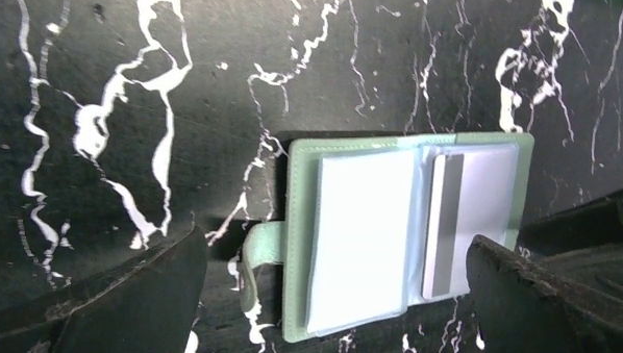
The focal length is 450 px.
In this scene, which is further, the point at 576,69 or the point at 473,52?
the point at 576,69

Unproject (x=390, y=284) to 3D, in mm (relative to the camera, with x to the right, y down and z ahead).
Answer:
(43, 59, 243)

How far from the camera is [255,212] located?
0.703ft

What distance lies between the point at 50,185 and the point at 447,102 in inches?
7.53

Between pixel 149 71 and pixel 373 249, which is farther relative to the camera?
pixel 373 249

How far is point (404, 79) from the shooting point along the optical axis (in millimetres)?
228

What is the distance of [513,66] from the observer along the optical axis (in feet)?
0.839

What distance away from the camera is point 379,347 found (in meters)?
0.269

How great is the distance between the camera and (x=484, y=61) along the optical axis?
0.809 ft

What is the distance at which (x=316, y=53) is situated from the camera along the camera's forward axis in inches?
8.12

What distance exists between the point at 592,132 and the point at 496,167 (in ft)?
0.335

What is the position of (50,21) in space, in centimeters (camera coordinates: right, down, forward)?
(-9.2, -5.5, 16.4)

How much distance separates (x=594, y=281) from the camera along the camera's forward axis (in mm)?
191

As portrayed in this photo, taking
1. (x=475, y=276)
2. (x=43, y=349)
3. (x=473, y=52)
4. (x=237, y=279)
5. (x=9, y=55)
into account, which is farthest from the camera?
(x=473, y=52)

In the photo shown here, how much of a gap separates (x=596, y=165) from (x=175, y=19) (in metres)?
0.294

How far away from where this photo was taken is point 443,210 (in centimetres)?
24.6

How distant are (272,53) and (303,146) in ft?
0.141

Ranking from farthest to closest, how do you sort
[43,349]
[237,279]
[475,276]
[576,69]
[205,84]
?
[576,69] > [237,279] > [205,84] > [475,276] > [43,349]

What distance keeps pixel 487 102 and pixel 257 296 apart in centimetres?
16.6

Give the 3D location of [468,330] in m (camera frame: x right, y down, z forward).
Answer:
(0.107, 0.105, 0.299)

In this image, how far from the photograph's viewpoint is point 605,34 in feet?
0.921

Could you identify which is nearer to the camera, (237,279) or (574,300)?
(574,300)

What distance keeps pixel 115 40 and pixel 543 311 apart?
0.550 ft
